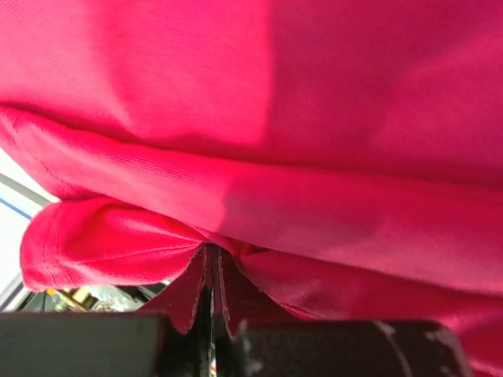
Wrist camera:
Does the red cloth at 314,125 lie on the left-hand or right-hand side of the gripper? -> Right
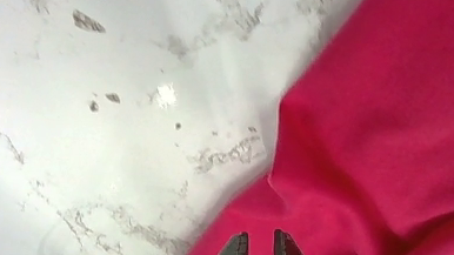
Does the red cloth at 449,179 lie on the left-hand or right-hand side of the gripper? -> Right
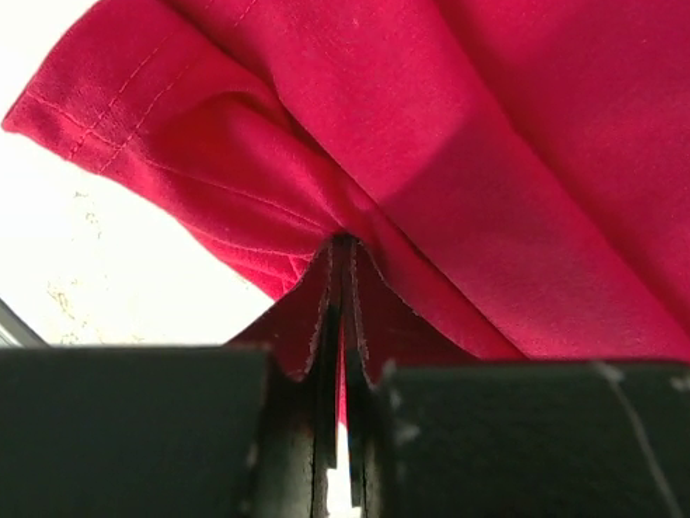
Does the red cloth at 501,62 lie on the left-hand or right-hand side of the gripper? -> Right
